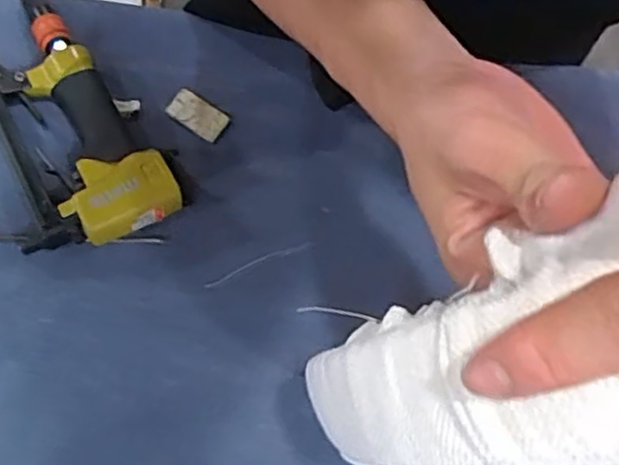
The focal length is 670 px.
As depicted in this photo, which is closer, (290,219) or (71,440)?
(71,440)

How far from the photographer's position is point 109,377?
1.617 feet

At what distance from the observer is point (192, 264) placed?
0.540 meters

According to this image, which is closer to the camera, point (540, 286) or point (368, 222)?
point (540, 286)

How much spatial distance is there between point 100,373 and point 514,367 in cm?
37.6

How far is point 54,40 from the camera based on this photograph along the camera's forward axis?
56.2 centimetres

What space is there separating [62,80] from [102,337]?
0.739 feet

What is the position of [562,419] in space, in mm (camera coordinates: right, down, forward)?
(65, 50, 197)

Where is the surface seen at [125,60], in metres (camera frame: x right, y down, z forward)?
(-0.167, -0.157, 0.592)

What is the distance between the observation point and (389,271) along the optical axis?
1.880 ft

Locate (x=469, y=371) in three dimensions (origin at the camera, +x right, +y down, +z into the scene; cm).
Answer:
(4.3, 3.9, 20.2)

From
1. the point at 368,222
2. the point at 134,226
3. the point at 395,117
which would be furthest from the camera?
the point at 368,222

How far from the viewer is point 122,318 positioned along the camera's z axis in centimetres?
50.4

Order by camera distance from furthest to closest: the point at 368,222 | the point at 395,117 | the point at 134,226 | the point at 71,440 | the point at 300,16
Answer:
the point at 368,222 > the point at 134,226 > the point at 71,440 > the point at 300,16 > the point at 395,117

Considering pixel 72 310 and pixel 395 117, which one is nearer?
pixel 395 117

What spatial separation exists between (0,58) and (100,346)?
289 mm

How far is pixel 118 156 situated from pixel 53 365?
17.5 cm

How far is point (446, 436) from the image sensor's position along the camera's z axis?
0.229m

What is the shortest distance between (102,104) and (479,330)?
42.5 cm

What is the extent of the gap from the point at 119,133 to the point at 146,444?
0.249 m

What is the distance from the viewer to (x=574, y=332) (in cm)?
17.6

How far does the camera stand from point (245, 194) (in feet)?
1.889

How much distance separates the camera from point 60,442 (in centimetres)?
47.2
